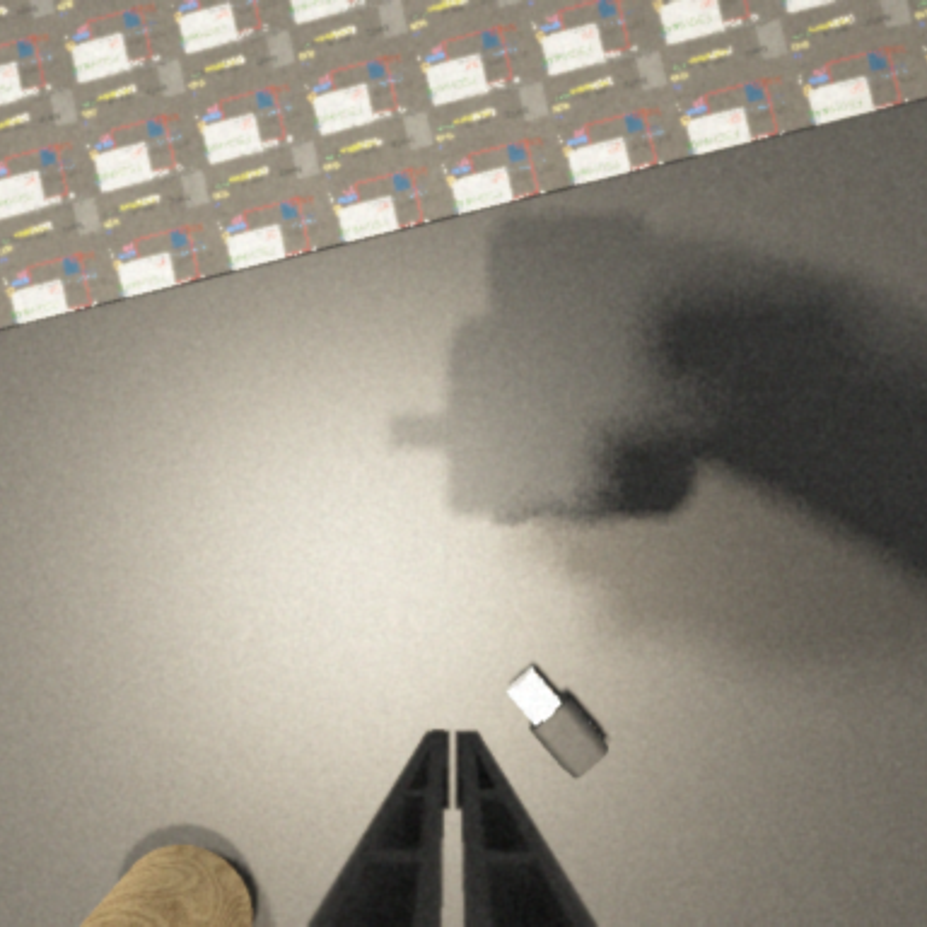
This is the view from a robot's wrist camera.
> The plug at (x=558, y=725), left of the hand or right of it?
Right.
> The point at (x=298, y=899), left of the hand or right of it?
Left.
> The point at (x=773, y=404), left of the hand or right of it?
Right.
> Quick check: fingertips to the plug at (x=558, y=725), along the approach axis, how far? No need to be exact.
13 cm.
